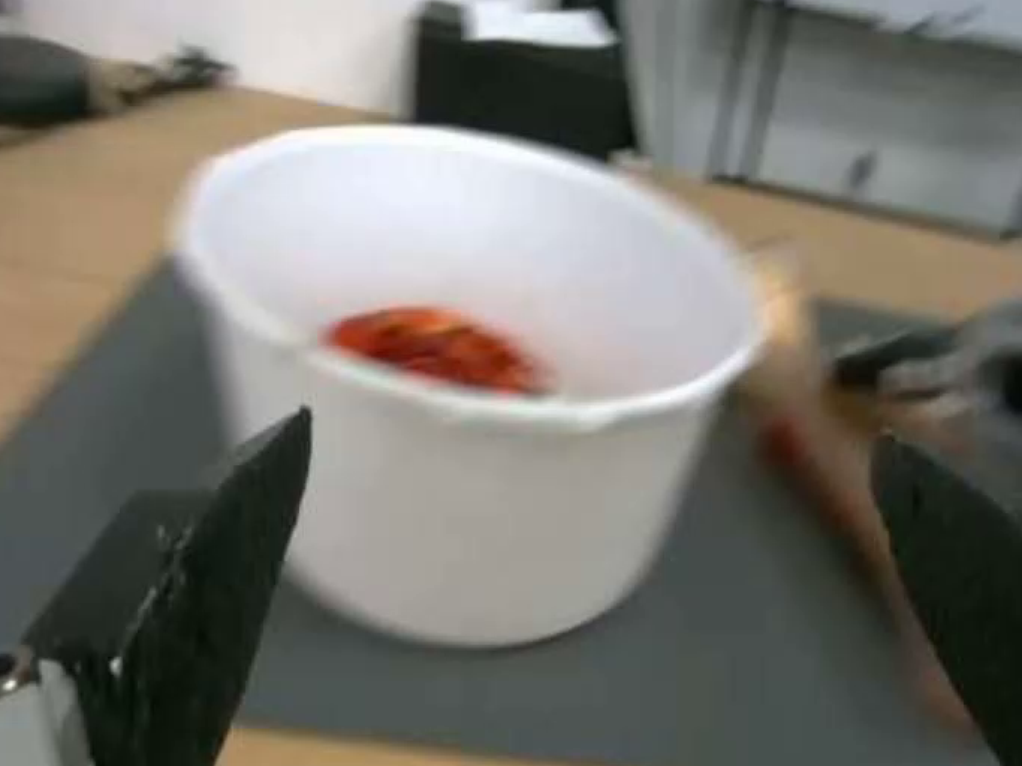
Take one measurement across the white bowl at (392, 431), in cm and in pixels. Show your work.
Actual size ~ 21.5 cm
Endpoints: (314, 591), (532, 148)
Size in pixels = sqrt((532 - 314)**2 + (591 - 148)**2) = 494 px
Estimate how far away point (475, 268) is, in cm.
39.7
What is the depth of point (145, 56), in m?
0.779
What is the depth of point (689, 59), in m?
2.885
